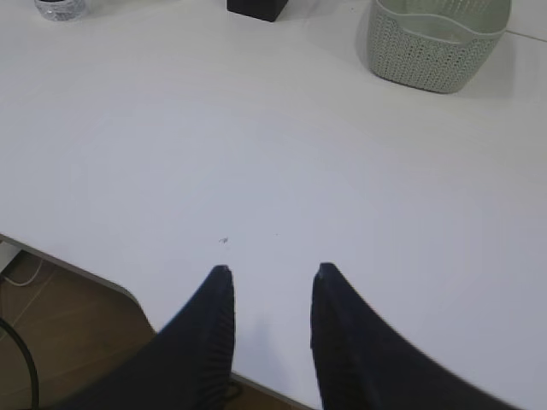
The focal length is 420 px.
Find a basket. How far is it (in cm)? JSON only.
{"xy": [428, 44], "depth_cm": 46.6}
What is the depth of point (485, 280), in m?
0.366
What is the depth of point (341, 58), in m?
0.555
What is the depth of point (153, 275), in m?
0.349
